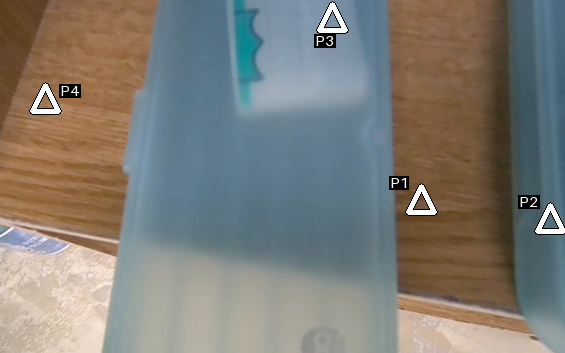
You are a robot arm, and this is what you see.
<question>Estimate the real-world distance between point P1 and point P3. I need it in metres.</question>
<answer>~0.061 m</answer>
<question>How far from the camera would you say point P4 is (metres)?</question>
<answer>~0.122 m</answer>
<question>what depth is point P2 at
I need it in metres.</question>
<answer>~0.107 m</answer>
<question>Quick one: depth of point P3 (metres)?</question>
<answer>~0.112 m</answer>
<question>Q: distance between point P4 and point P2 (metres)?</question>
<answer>~0.171 m</answer>
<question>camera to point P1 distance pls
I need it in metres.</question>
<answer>~0.120 m</answer>
